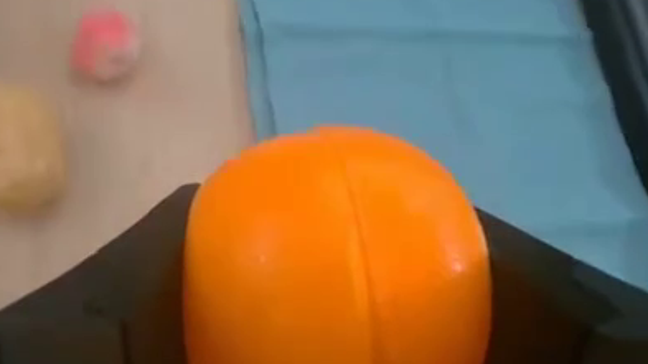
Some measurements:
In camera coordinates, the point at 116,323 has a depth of six centimetres.
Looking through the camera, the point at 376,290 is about eight centimetres away.
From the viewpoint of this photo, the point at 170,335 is eight centimetres away.
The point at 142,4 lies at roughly twenty-seven centimetres from the camera.
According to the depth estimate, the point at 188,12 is twenty-seven centimetres from the camera.
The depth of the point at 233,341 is eight centimetres.
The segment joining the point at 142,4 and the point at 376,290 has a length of twenty-four centimetres.
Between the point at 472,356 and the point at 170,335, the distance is four centimetres.
